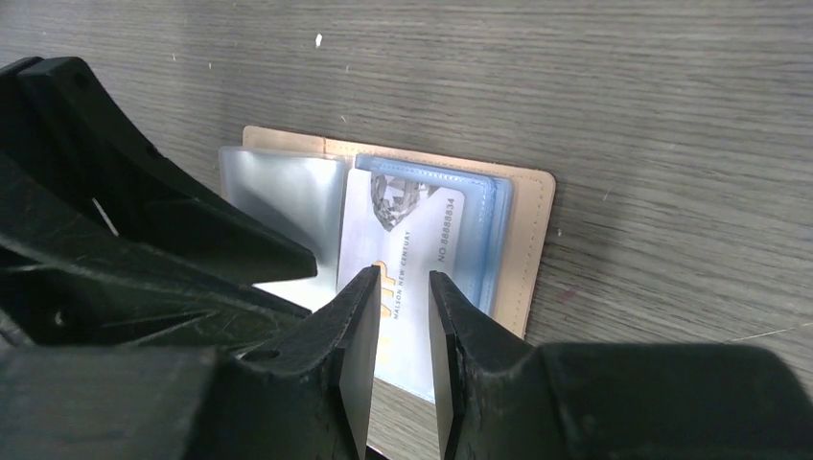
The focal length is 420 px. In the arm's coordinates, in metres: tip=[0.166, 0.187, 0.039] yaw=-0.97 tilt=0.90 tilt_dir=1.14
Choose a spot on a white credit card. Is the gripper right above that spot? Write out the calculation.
White credit card: pixel (402, 213)
Going straight down, the gripper lands at: (425, 268)
Gap right in the picture ~ -0.010 m
Gap up in the picture ~ 0.021 m
Picture right, in the arm's axes = (cos(yaw), sin(yaw)) = (cos(-0.97), sin(-0.97)) = (0.565, -0.825)
Picture up, in the arm's axes = (-sin(yaw), cos(yaw)) = (0.825, 0.565)
Move = gap right * picture right + gap up * picture up = -0.010 * (0.565, -0.825) + 0.021 * (0.825, 0.565) = (0.012, 0.020) m
Target = tip + move = (0.166, 0.187) + (0.012, 0.020) = (0.178, 0.207) m
Distance to move = sqrt(0.012**2 + 0.020**2) = 0.023 m
Lined up (within 0.02 m)? 0.023 >= 0.02, so no
